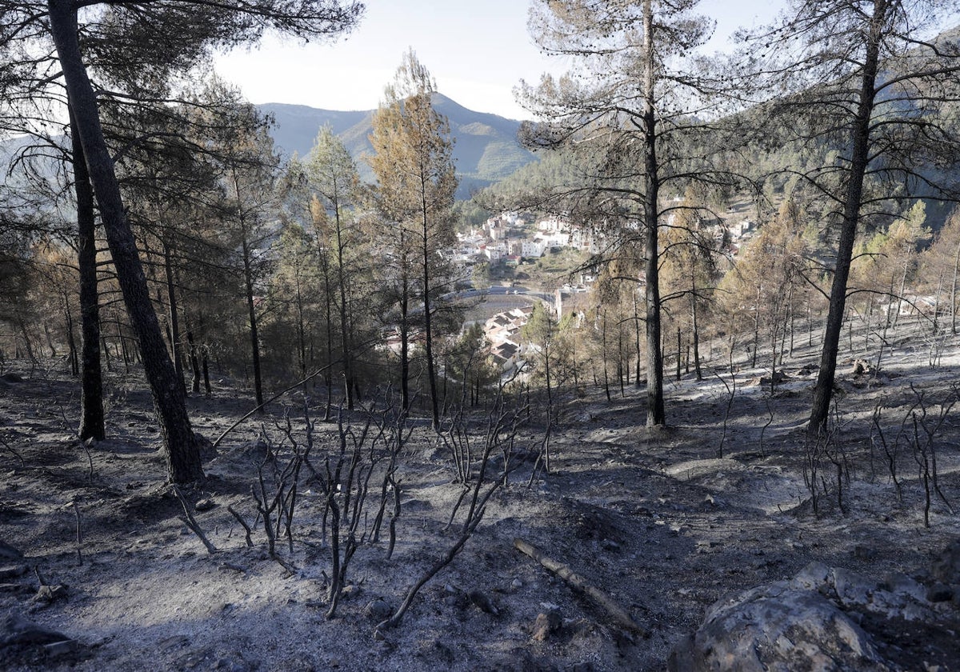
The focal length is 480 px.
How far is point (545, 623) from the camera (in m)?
3.010
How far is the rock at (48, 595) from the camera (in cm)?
308.6
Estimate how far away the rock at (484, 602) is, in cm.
322.7
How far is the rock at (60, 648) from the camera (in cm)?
246.1
